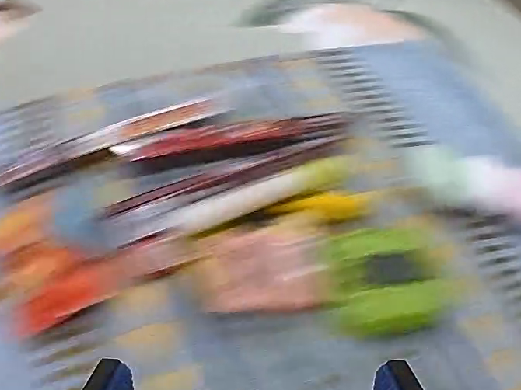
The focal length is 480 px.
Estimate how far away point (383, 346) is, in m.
0.248
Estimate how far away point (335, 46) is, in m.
0.426
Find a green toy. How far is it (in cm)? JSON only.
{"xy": [390, 286], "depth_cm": 25.0}
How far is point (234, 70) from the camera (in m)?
0.380
